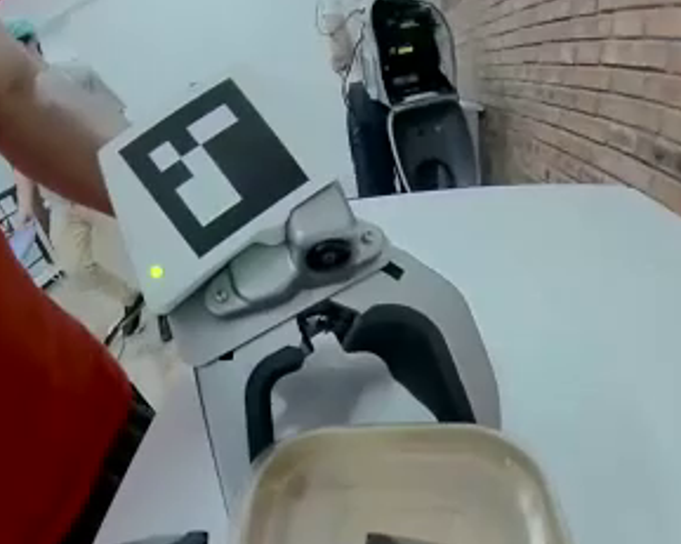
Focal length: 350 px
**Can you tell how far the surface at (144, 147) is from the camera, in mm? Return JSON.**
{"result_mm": 120}

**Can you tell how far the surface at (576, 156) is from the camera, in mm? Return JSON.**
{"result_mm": 922}

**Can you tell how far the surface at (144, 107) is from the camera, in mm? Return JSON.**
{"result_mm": 2660}

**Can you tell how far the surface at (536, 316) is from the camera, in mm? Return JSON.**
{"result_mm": 274}

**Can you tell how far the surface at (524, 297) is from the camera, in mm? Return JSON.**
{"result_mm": 298}

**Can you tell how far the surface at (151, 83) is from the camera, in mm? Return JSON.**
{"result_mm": 2574}

